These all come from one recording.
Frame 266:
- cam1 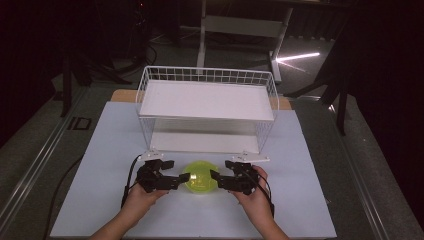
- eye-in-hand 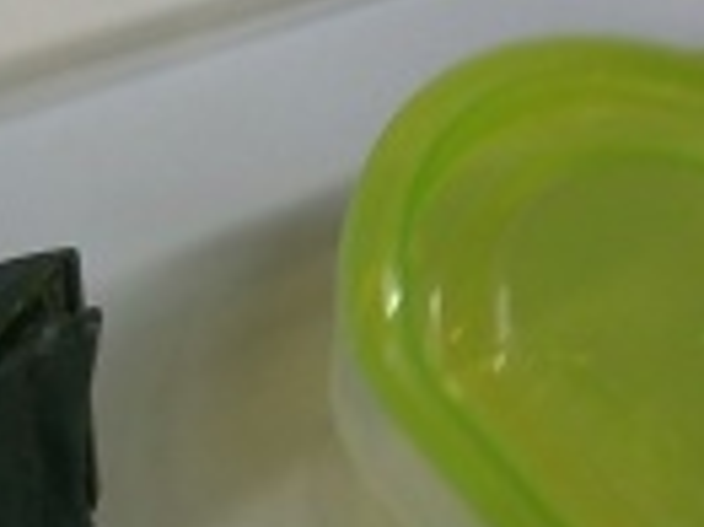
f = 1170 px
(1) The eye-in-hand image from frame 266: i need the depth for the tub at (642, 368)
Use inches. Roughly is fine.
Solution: 6 in
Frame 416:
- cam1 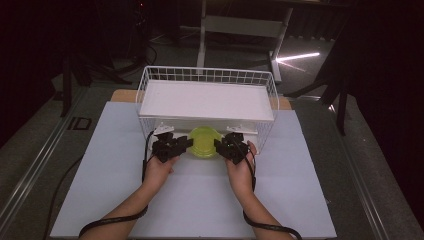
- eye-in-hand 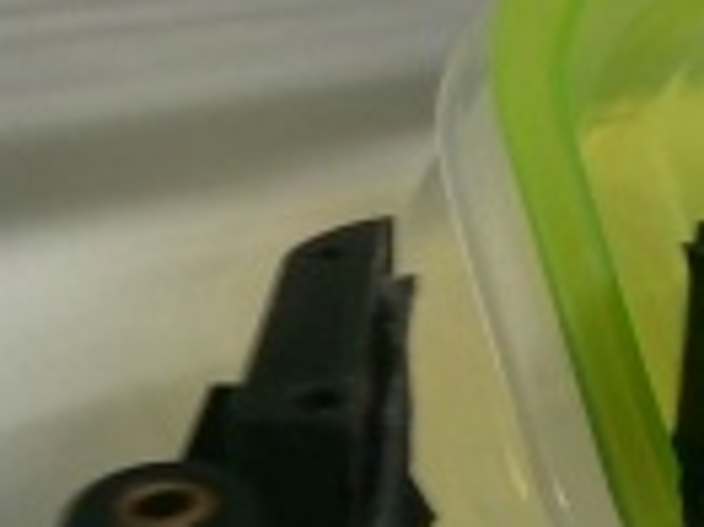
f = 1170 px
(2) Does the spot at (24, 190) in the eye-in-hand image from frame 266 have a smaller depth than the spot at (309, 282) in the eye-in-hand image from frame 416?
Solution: No
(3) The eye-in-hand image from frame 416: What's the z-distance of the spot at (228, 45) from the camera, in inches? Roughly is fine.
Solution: 8 in
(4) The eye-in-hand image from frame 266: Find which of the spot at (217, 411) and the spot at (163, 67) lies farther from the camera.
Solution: The spot at (163, 67)
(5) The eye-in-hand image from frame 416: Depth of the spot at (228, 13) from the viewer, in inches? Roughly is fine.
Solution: 9 in
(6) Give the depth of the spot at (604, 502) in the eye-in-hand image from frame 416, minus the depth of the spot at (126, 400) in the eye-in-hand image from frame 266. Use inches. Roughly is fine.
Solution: -3 in
